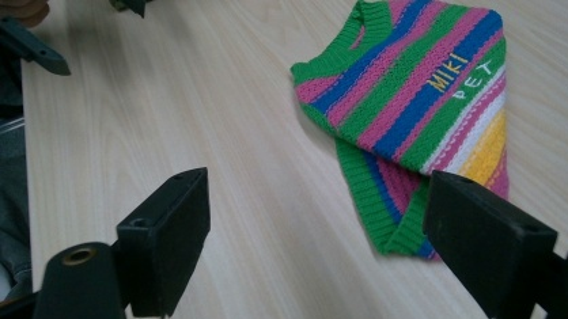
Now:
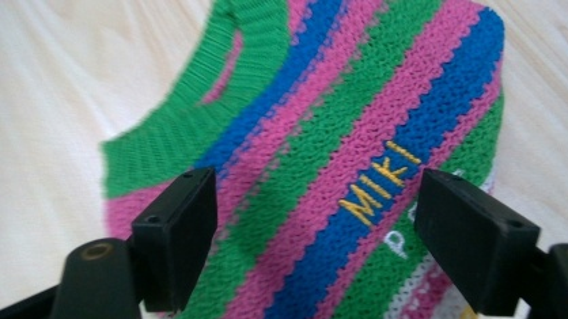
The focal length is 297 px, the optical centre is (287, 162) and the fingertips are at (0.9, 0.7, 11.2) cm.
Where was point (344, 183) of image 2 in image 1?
[428, 73]
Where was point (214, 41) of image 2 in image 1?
[349, 30]
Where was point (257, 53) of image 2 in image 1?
[375, 32]
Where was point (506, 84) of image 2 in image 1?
[505, 35]
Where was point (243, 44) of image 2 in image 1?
[367, 29]
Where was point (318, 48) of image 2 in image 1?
[408, 28]
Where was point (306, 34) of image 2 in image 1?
[401, 24]
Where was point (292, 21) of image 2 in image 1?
[393, 19]
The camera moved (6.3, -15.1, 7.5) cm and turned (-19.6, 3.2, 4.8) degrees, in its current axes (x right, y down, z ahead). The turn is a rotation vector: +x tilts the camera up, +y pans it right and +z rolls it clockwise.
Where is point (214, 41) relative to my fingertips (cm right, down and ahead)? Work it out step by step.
Same point in image 1: (349, 30)
Lens distortion: small
With the camera's turn undone = (349, 30) rotated by (19.6, -3.2, -4.8) degrees = (327, -124)
Shift in y = -124 − 41 = -165 px
Pixels from centre = -124 − 162 = -286 px
Depth = (focal length × move down − pixels from centre × move ahead) / shift = (297 × (-15.1) − (-286) × 7.5) / (-165) = (-4484.7 − (-2145)) / (-165) = -2339.7 / (-165) = 14.2 cm
Right of the camera = (x − centre x) × depth / focal length = (214 − 287) × 14.2 / 297 = -3.5 cm
Down from the camera = (y − centre y) × depth / focal length = (41 − 162) × 14.2 / 297 = -5.8 cm
From the fingertips = (right, down, depth) − fingertips = (-3.5, -5.8, 14.2) − (0.9, 0.7, 11.2) = (-4.4, -6.5, 3.0) cm
Between the fingers? no
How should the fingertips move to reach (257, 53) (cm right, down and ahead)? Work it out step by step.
Same point in image 1: (375, 32)
Lens distortion: small
With the camera's turn undone = (375, 32) rotated by (19.6, -3.2, -4.8) degrees = (359, -122)
Shift in y = -122 − 53 = -175 px
Pixels from centre = -122 − 162 = -284 px
Depth = (focal length × move down − pixels from centre × move ahead) / shift = (297 × (-15.1) − (-284) × 7.5) / (-175) = (-4484.7 − (-2130)) / (-175) = -2354.7 / (-175) = 13.5 cm
Right of the camera = (x − centre x) × depth / focal length = (257 − 287) × 13.5 / 297 = -1.4 cm
Down from the camera = (y − centre y) × depth / focal length = (53 − 162) × 13.5 / 297 = -5.0 cm
From the fingertips = (right, down, depth) − fingertips = (-1.4, -5.0, 13.5) − (0.9, 0.7, 11.2) = (-2.3, -5.7, 2.3) cm
Between the fingers? no
